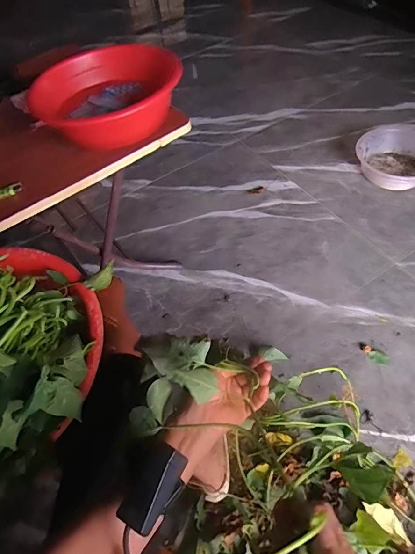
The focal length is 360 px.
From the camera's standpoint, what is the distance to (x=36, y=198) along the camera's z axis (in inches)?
24.01

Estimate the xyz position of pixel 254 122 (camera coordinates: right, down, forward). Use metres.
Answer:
(0.176, -0.578, 1.330)

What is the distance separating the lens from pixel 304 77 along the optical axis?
1.466 meters

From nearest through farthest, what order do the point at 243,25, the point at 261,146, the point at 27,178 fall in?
1. the point at 27,178
2. the point at 261,146
3. the point at 243,25

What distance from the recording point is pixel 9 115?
2.368 ft

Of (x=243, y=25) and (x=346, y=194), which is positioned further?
(x=243, y=25)

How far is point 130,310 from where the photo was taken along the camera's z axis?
3.090ft

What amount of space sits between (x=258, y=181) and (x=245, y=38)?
1.091 m

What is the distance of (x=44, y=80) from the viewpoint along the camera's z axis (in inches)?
26.06

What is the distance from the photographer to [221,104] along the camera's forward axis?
1440 mm

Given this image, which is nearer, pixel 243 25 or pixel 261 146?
pixel 261 146

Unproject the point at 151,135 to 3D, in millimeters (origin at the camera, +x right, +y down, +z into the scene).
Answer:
(-107, -271, 683)

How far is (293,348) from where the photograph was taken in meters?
0.885

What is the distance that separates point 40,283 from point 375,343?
76.1 cm

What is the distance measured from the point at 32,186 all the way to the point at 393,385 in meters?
0.864

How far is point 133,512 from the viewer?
0.302 m

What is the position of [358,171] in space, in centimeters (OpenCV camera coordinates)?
(50.8, -35.3, 119.8)

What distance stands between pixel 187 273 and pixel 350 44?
1.300 m

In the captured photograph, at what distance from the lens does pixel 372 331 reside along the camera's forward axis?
88.9 centimetres

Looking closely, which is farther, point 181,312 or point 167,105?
point 181,312

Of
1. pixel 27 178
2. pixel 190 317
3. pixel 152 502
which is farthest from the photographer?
pixel 190 317

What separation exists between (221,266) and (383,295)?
17.40 inches

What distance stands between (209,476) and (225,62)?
5.497ft
